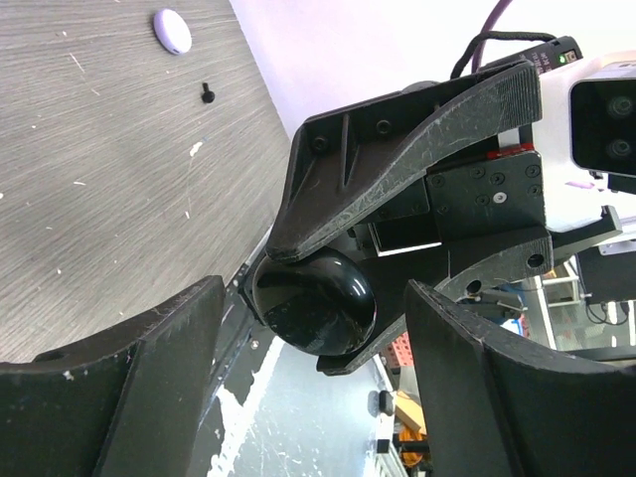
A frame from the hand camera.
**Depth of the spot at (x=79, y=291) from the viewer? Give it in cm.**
29.9cm.

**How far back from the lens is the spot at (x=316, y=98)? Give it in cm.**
73.0cm.

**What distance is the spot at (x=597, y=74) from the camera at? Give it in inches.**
6.6in.

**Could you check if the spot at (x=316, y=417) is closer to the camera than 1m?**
Yes.

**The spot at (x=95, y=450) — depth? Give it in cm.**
6.8cm.

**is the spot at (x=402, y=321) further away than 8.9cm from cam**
Yes.

